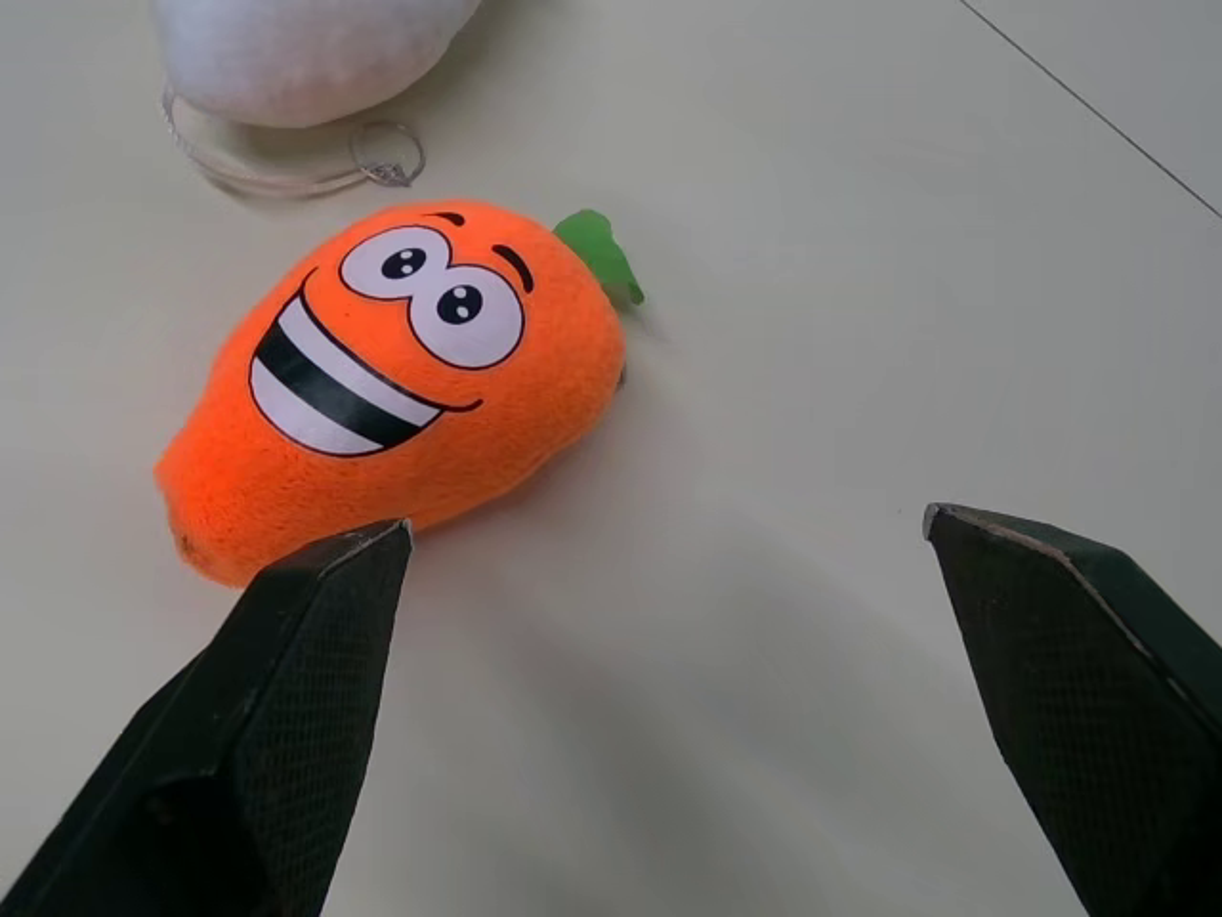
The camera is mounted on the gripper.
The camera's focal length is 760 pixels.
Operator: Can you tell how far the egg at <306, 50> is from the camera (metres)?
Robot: 0.18m
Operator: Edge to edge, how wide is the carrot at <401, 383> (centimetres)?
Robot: 6cm
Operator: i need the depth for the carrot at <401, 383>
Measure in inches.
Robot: 6in
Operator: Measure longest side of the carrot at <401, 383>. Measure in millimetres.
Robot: 99mm
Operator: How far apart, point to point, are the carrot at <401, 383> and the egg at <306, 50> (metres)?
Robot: 0.10m
